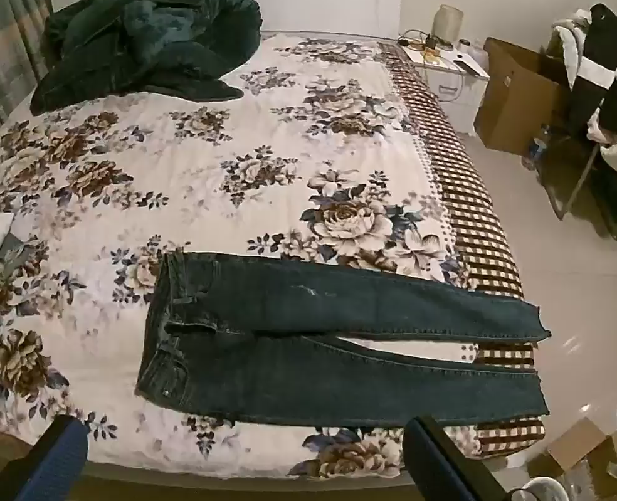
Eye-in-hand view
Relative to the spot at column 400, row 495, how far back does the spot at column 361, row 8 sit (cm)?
Approx. 74.1 centimetres.
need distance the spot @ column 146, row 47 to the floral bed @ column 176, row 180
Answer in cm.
Approx. 58.6 centimetres.
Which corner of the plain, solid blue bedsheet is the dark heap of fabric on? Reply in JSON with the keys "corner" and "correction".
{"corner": "far left", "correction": "The bedsheet is not plain blue; it is pale with a floral pattern."}
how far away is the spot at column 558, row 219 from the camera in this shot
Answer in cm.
Approx. 174.4 centimetres.
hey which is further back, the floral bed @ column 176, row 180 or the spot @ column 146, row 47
The spot @ column 146, row 47.
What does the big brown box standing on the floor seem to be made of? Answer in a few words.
Brown cardboard
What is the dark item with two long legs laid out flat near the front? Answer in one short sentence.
It is a pair of jeans.
